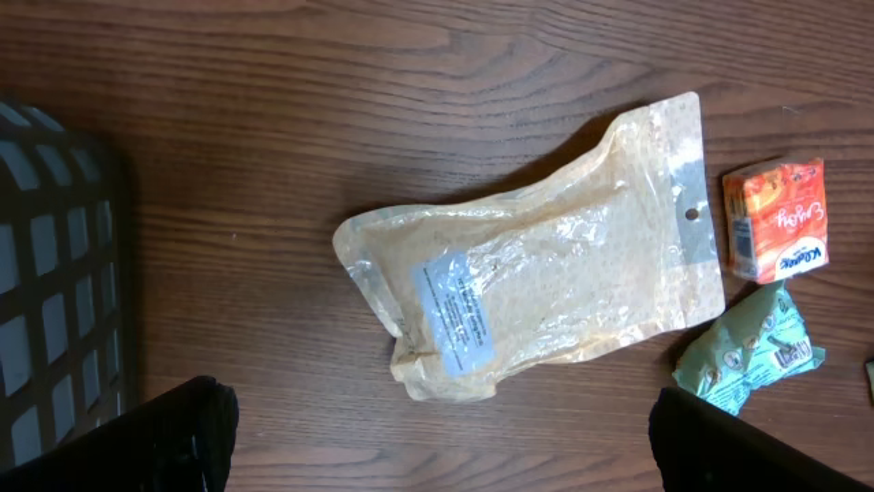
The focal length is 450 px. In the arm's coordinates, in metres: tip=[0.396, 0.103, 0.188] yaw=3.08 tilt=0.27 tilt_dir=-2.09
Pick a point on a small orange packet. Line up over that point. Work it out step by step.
Small orange packet: pixel (774, 190)
Spot straight below the gripper: (401, 246)
Offset right in the picture ≈ 0.235 m
Offset up in the picture ≈ 0.034 m
Picture right, in the arm's axes = (cos(yaw), sin(yaw)) = (cos(3.08), sin(3.08)) = (-0.998, 0.062)
Picture up, in the arm's axes = (-sin(yaw), cos(yaw)) = (-0.062, -0.998)
Move = offset right × picture right + offset up × picture up = 0.235 × (-0.998, 0.062) + 0.034 × (-0.062, -0.998) = (-0.237, -0.019) m
Target = tip + move = (0.396, 0.103) + (-0.237, -0.019) = (0.159, 0.084) m
Distance to move = √((-0.237)² + (-0.019)²) = 0.238 m
Lined up already (within 0.02 m)? 0.238 ≥ 0.02, so no
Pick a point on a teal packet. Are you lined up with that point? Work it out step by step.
Teal packet: pixel (754, 349)
Spot straight below the gripper: (401, 246)
Offset right in the picture ≈ 0.236 m
Offset up in the picture ≈ -0.073 m
Picture right, in the arm's axes = (cos(yaw), sin(yaw)) = (cos(3.08), sin(3.08)) = (-0.998, 0.062)
Picture up, in the arm's axes = (-sin(yaw), cos(yaw)) = (-0.062, -0.998)
Move = offset right × picture right + offset up × picture up = 0.236 × (-0.998, 0.062) + (-0.073) × (-0.062, -0.998) = (-0.231, 0.087) m
Target = tip + move = (0.396, 0.103) + (-0.231, 0.087) = (0.165, 0.190) m
Distance to move = √((-0.231)² + 0.087²) = 0.247 m
Lined up (within 0.02 m)? 0.247 ≥ 0.02, so no
